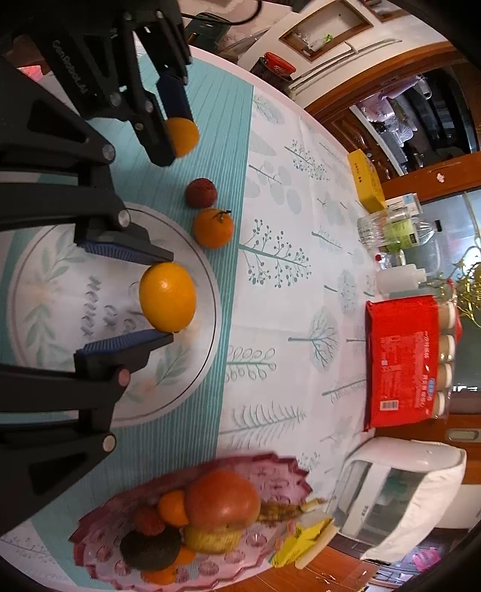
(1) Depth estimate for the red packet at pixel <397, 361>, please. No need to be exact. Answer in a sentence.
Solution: It's 33cm away.
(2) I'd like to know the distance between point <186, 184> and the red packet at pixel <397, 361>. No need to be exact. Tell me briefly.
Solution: Approximately 46cm.
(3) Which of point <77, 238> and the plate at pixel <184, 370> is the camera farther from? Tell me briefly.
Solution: The plate at pixel <184, 370>, I'd say.
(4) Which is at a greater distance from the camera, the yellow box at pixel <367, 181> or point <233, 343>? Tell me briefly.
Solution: Farther: the yellow box at pixel <367, 181>
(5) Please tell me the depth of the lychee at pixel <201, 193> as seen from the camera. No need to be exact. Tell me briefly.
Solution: Maybe 20cm.
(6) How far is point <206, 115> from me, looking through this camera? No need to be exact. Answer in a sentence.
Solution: It's 24cm away.
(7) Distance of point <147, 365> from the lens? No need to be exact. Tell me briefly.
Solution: 18cm from the camera.
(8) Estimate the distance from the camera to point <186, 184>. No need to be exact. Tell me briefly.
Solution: 22cm from the camera.
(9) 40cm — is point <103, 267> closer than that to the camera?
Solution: yep
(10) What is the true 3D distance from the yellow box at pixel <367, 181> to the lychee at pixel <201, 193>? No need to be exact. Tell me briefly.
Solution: Best guess: 50cm.
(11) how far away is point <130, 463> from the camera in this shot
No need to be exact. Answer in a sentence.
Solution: The camera is 16cm from point <130, 463>.
